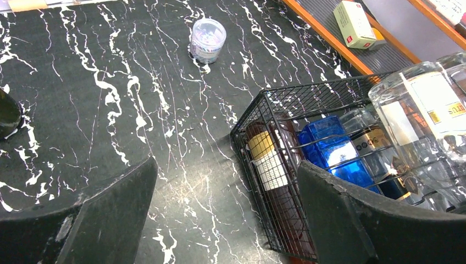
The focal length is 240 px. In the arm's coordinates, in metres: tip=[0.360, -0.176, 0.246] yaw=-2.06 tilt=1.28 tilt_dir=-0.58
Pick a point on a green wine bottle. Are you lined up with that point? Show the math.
Green wine bottle: pixel (14, 121)
Going straight down, the gripper lands at: (184, 203)
Gap right in the picture ≈ -0.237 m
Gap up in the picture ≈ 0.096 m
Picture right, in the arm's axes = (cos(yaw), sin(yaw)) = (cos(-2.06), sin(-2.06)) = (-0.470, -0.883)
Picture up, in the arm's axes = (-sin(yaw), cos(yaw)) = (0.883, -0.470)
Move = gap right × picture right + gap up × picture up = -0.237 × (-0.470, -0.883) + 0.096 × (0.883, -0.470) = (0.196, 0.164) m
Target = tip + move = (0.360, -0.176) + (0.196, 0.164) = (0.556, -0.012) m
Length of the move = √(0.196² + 0.164²) = 0.256 m
Lined up (within 0.02 m)? 0.256 ≥ 0.02, so no
